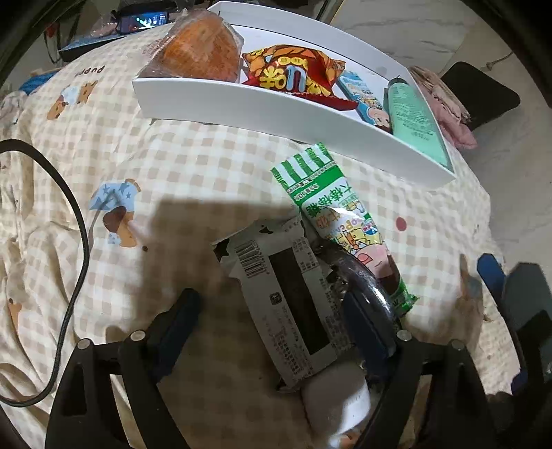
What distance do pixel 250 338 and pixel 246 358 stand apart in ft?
0.04

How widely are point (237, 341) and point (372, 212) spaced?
0.12 m

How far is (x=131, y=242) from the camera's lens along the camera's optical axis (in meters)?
0.10

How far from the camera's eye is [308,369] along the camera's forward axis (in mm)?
96

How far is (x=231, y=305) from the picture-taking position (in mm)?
102

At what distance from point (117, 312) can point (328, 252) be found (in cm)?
11.9

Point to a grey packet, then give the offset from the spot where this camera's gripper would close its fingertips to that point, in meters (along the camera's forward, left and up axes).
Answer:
(289, 300), offset (-0.028, -0.010, 0.002)

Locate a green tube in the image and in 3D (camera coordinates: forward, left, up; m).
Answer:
[414,121], at (0.142, -0.134, 0.107)

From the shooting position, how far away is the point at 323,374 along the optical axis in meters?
0.10

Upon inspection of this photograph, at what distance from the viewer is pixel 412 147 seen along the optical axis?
0.12m

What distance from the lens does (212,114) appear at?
119 mm

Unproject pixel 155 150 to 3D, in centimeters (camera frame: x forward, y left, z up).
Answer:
(11.6, 7.6, 5.6)

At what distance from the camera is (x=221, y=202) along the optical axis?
0.12 m

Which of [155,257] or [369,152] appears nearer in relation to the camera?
[155,257]

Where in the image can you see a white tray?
(276,107)

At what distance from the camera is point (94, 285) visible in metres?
0.09

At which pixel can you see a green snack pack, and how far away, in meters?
(331, 214), 0.123 meters

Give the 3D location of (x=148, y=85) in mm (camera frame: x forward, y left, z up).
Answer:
(88, 75, 91)

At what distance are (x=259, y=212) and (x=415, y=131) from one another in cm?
15.5
